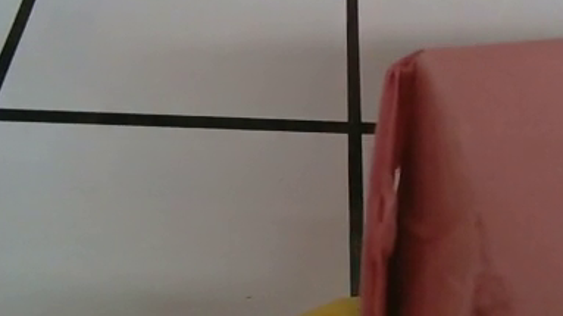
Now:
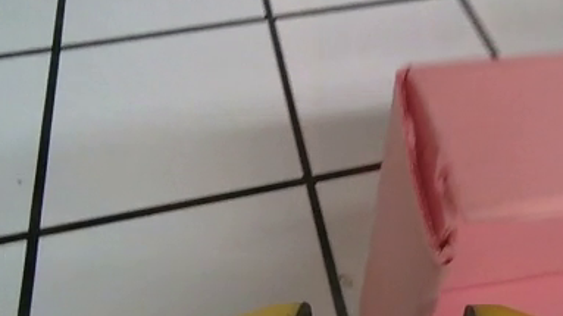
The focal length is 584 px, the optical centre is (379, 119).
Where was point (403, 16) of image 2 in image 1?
out of view
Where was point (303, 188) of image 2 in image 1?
[344, 138]
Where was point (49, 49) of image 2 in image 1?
out of view
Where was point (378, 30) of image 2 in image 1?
out of view
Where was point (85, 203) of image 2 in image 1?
[60, 90]
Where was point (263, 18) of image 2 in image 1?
out of view
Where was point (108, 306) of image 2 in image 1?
[51, 237]
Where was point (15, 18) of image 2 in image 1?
out of view
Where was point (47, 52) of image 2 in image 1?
out of view
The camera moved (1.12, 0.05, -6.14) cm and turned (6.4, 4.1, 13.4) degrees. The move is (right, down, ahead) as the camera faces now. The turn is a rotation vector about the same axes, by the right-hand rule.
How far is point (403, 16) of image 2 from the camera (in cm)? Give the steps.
Match in image 1: out of view, so can't triangulate
Depth ≈ 29.4 cm
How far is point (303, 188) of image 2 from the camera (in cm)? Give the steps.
Match in image 1: (344, 138)
Lens distortion: small
With the camera's turn undone = (344, 138) rotated by (-6.4, -4.1, -13.4) degrees = (315, 216)
Disparity in y = 216 - 188 = 28 px
Pixels from centre = 216 - 119 = 97 px
Depth = (focal length * move down - pixels from centre * move ahead) / disparity = (584 * 0.05 - 97 * (-6.14)) / 28 = (29.2 - (-595.58)) / 28 = 624.78 / 28 = 22.3 cm
